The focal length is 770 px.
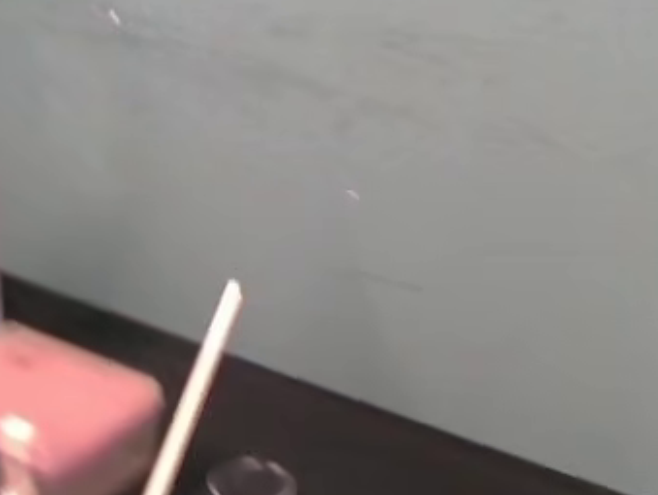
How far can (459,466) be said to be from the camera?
0.477m

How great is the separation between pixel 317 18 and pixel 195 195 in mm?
257

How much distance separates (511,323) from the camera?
2.499ft

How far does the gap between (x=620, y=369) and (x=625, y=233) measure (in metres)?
0.135

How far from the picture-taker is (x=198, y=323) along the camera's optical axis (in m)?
0.960

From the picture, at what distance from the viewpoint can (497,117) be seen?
717 mm

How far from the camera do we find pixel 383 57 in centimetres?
75.5

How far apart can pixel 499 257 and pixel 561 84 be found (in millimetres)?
175

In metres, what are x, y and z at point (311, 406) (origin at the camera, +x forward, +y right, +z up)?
(0.528, -0.012, -0.111)

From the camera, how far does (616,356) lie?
718mm

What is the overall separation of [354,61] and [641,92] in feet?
0.906

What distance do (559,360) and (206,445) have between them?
0.410 metres

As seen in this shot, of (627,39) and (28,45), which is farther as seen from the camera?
(28,45)

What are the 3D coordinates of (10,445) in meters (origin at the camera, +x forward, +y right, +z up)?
(0.376, -0.155, -0.097)

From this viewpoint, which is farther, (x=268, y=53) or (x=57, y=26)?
(x=57, y=26)

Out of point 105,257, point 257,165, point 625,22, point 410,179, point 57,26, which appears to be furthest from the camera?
point 105,257

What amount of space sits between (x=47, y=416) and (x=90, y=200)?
632 mm

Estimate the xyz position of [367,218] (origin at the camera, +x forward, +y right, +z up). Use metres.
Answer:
(0.808, 0.042, 0.030)

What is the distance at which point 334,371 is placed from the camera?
0.882 meters

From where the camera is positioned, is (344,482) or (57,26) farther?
(57,26)

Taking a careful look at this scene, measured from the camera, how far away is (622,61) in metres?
0.654

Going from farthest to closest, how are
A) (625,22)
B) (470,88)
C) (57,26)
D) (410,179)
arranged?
(57,26)
(410,179)
(470,88)
(625,22)

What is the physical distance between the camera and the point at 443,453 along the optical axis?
489 millimetres
